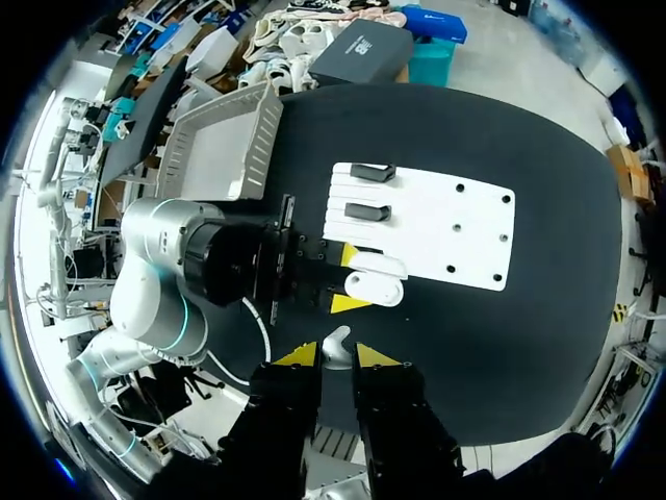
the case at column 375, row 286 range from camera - 17.8 centimeters
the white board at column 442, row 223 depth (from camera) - 29.0 centimeters
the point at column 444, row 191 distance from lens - 28.5 centimeters
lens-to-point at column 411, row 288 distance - 31.8 centimeters
